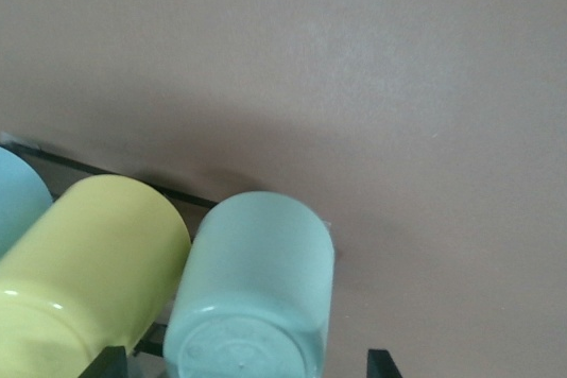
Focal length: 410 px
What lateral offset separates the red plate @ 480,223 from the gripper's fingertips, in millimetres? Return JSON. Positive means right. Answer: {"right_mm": null}
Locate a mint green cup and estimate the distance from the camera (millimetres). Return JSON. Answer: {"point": [256, 305], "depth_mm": 142}
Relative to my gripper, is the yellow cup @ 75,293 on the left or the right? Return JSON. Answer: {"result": "left"}
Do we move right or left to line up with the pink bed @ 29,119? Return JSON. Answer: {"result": null}
